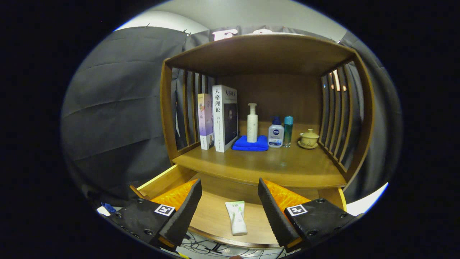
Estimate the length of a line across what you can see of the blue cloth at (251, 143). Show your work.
True size ≈ 12.7 cm
Edge pixels: (234, 143), (267, 143)
Size in pixels = 267 − 234 = 33 px
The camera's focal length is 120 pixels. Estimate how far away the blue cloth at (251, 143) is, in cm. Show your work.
Depth = focal length × true size / size in pixels = 120 × 12.7 / 33 = 46.2 cm
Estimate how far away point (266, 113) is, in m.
0.532
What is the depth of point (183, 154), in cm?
40.6
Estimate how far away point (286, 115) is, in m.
0.497
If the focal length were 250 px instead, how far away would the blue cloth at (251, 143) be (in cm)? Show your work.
Depth = focal length × true size / size in pixels = 250 × 12.7 / 33 = 96.2 cm
